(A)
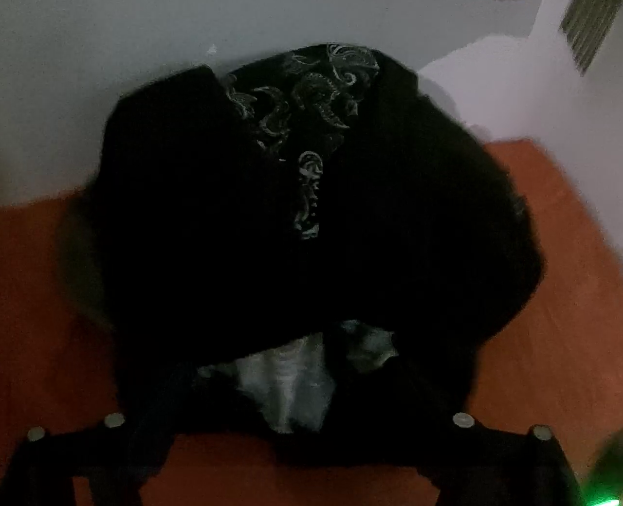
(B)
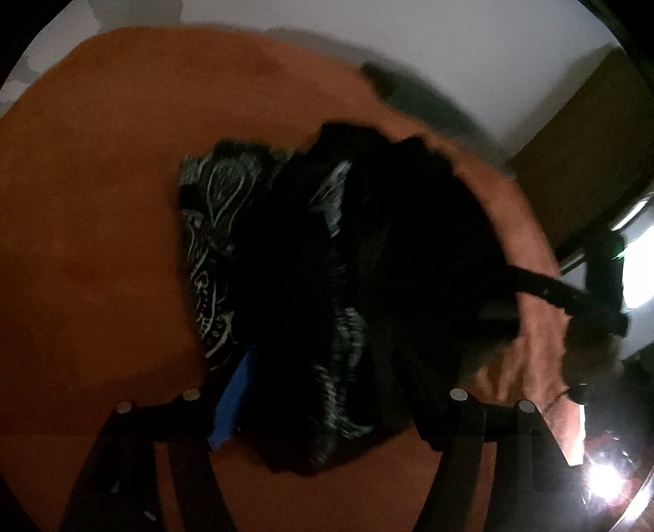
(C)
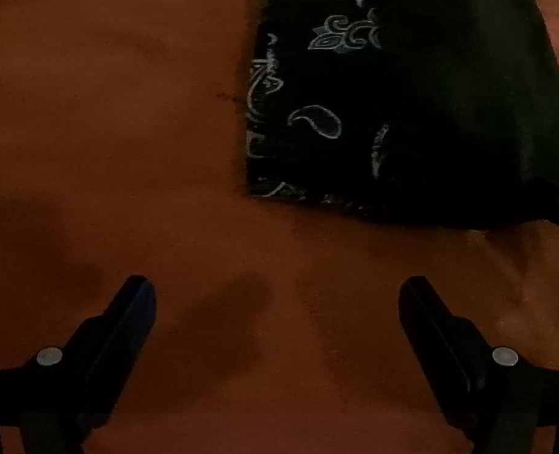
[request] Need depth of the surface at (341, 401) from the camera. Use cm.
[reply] The camera is 18.6 cm from the surface at (341, 401).
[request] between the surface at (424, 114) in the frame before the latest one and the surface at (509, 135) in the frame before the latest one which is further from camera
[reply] It would be the surface at (509, 135) in the frame before the latest one.
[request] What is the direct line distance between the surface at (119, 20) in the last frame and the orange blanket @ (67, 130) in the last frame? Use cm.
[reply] Looks like 10.1 cm.
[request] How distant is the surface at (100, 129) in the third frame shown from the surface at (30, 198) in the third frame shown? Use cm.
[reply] Around 6.4 cm.
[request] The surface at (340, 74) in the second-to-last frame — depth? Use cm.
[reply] About 38.5 cm from the camera.
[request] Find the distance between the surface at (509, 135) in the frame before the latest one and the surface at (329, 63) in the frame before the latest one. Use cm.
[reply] approx 103.2 cm
